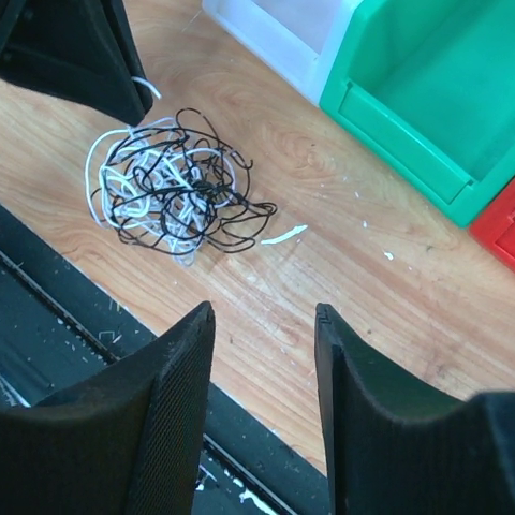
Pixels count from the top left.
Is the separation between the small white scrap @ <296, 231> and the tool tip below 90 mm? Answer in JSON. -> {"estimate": false}
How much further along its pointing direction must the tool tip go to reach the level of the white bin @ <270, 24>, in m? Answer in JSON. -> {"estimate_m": 0.23}
